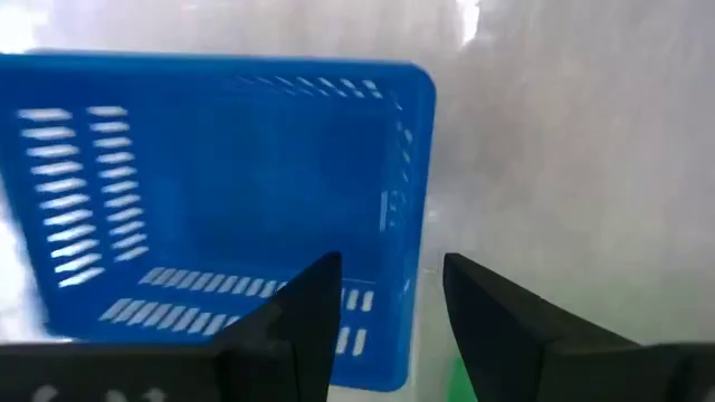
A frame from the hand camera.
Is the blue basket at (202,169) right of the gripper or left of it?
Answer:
left
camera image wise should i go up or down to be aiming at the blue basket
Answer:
up
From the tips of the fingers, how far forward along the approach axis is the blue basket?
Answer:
7.6 cm
